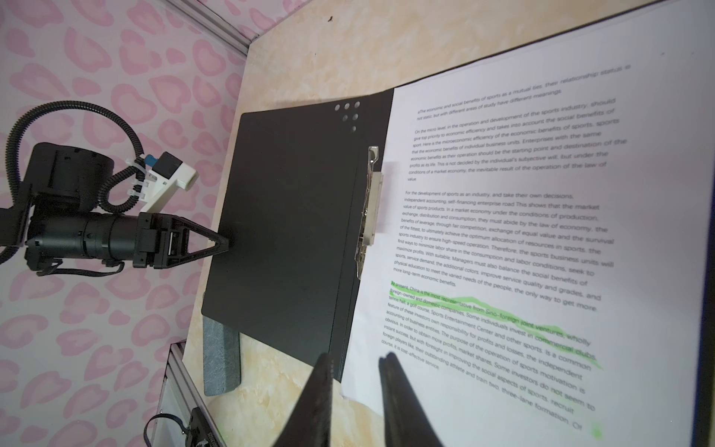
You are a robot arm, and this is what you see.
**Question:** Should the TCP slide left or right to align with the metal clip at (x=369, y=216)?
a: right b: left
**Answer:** a

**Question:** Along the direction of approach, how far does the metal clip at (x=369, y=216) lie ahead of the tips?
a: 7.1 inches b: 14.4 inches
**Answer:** a

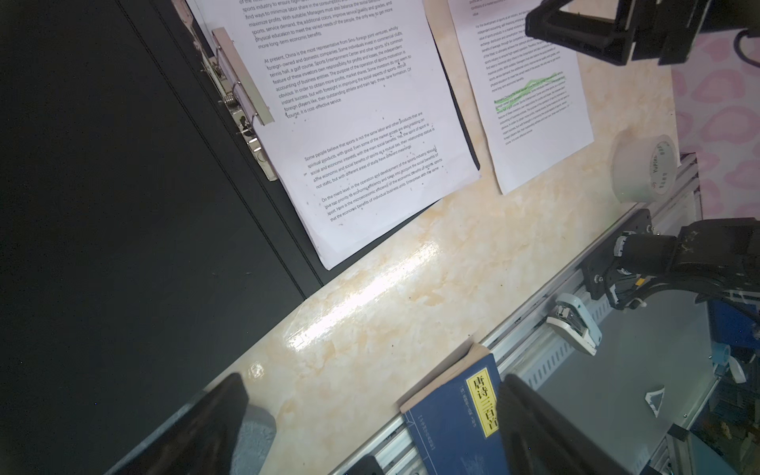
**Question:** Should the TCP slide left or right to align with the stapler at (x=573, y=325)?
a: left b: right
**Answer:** b

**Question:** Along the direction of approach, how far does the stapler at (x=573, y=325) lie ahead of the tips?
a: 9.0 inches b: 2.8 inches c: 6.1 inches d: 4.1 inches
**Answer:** a

